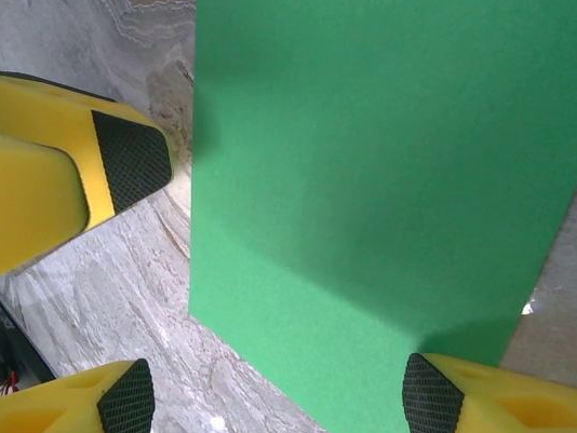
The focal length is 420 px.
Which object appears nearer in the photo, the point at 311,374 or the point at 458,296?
the point at 458,296

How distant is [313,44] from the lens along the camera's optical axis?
9.1 centimetres

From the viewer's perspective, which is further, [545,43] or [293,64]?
[293,64]

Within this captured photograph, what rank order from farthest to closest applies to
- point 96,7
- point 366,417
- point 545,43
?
1. point 96,7
2. point 366,417
3. point 545,43

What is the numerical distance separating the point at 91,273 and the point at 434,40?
0.20 metres

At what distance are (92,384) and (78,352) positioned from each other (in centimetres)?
21.7

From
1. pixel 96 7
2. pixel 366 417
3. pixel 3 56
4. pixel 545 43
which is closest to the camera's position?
pixel 545 43

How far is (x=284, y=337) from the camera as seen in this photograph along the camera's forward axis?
12.2 cm

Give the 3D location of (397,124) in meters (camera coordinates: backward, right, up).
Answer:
(-0.083, 0.021, 0.018)

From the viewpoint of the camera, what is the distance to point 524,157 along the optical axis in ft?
0.23

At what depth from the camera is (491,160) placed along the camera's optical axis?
0.07 meters

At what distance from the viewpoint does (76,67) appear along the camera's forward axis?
0.546 feet

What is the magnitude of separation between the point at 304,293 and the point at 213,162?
4.6cm

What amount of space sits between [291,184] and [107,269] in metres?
0.13

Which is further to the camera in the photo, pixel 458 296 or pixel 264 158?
pixel 264 158

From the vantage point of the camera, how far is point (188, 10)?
4.50 inches

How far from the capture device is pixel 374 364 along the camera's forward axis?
0.10 meters

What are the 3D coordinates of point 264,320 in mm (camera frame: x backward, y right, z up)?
(-127, -7, -31)

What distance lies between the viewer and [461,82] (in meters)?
0.07

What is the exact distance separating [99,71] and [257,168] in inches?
3.40

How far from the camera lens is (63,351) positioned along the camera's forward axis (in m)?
0.29

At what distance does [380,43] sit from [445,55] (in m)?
0.01

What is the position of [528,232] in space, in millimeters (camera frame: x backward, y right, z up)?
(-72, 41, -3)
